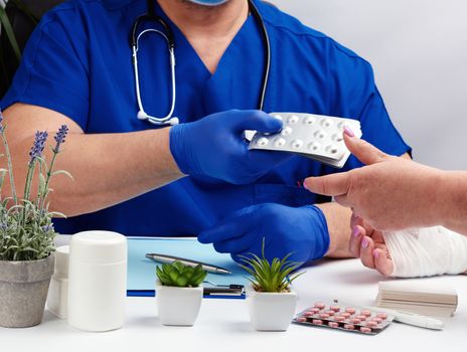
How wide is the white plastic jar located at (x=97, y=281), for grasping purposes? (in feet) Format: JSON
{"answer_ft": 0.2}
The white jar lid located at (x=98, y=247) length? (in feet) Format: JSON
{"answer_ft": 0.2}
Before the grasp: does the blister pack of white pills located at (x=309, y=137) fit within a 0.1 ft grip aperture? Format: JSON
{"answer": false}
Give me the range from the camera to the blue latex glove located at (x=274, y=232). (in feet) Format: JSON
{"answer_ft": 5.2}
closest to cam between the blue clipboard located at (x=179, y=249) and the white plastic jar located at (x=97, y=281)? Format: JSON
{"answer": "white plastic jar"}
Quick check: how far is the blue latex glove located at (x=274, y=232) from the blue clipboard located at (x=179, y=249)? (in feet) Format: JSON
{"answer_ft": 0.6}
